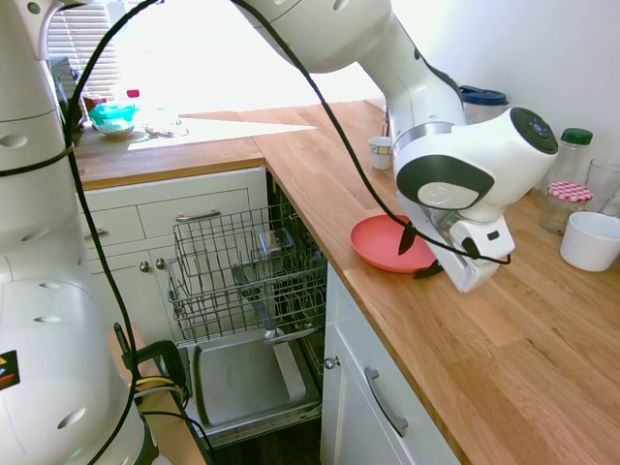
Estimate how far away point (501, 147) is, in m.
0.404
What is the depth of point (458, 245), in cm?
53.3
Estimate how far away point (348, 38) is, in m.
0.287
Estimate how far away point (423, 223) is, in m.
0.603
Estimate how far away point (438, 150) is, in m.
0.410
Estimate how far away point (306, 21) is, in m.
0.273
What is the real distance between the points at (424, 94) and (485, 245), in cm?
21.4
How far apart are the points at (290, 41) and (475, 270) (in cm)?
39.6
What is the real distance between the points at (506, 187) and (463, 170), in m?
0.068
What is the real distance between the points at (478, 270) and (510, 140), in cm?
19.4
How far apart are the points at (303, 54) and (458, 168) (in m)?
0.213
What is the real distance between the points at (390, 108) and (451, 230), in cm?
18.6
